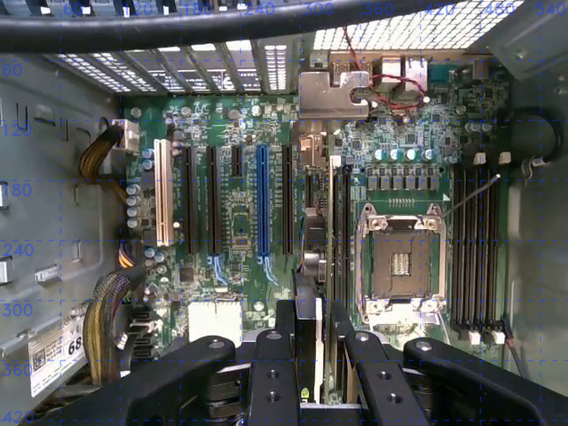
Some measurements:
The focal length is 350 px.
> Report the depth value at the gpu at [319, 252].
approx. 6.1 in
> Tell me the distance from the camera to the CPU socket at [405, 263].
approx. 11.6 in
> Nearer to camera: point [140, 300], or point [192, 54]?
point [192, 54]
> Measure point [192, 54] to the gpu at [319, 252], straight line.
approx. 5.6 in
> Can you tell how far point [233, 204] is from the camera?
approx. 11.6 in
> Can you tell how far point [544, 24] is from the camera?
approx. 7.4 in
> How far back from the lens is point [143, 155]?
approx. 11.2 in
